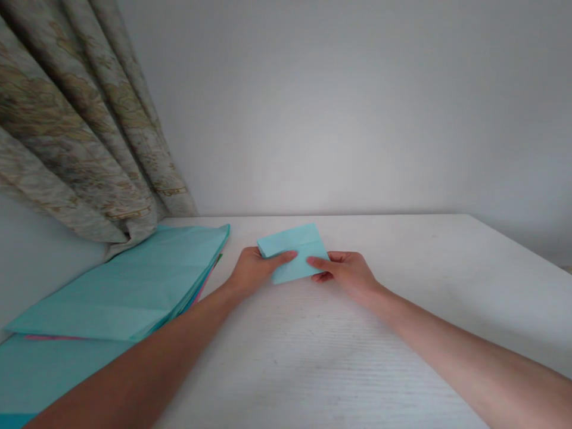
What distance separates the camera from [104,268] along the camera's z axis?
38.3 cm

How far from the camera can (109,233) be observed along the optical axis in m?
0.362

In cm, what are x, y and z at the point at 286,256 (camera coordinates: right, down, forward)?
(0.2, 9.3, 31.4)

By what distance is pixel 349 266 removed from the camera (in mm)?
279

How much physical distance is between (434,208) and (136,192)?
72.0cm

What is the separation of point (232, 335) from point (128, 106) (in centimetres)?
49.2

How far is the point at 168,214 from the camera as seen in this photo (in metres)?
0.576

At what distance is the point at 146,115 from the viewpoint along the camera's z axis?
13.81 inches

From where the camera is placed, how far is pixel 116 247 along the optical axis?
0.410 metres

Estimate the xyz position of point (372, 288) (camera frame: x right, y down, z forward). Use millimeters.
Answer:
(119, 135, 254)

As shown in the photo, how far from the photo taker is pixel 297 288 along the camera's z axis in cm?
32.1

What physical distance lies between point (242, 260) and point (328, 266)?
0.447 ft

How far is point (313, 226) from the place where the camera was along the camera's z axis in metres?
0.327

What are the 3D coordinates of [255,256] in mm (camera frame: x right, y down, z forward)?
(-47, 87, 295)

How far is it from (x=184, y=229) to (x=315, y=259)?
0.367 meters

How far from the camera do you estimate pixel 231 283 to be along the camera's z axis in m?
0.270
